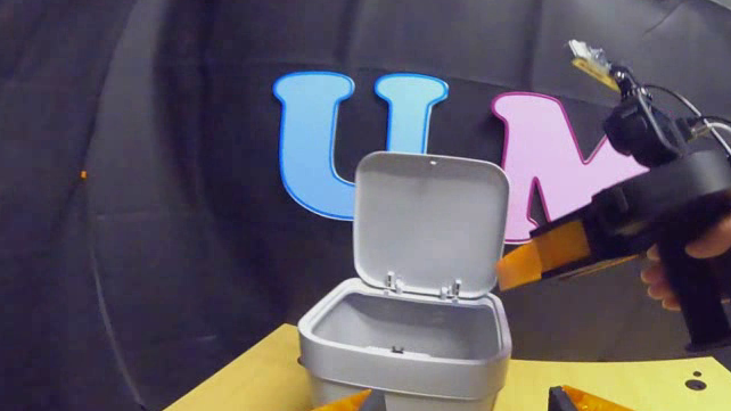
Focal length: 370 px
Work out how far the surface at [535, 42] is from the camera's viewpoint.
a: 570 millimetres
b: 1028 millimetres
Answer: a
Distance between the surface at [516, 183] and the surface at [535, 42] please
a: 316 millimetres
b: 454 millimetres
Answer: a
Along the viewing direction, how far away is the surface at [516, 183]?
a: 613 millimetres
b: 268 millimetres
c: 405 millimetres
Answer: a
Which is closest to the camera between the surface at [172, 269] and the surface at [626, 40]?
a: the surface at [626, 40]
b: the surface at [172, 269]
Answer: a
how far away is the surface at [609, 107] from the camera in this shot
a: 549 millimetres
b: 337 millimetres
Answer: a
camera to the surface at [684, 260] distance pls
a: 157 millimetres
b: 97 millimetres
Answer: a
